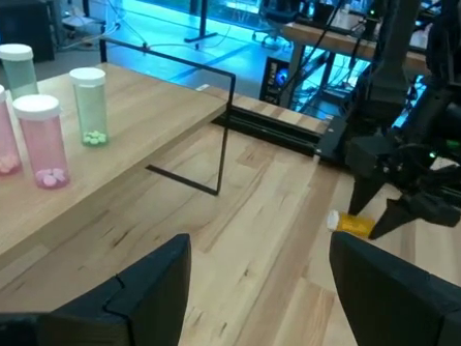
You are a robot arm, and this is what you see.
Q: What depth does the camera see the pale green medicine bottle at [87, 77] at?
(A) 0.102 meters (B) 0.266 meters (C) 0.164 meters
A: (B)
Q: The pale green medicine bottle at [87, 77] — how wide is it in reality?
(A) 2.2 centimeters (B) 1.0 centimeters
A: (A)
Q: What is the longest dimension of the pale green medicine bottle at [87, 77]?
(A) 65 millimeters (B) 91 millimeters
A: (A)
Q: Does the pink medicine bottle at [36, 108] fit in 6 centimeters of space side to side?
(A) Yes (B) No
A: (A)
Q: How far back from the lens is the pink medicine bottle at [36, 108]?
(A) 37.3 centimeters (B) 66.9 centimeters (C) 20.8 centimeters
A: (C)
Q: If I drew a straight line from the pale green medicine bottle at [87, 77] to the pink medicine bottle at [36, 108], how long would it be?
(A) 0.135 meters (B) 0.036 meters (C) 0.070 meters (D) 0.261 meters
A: (C)
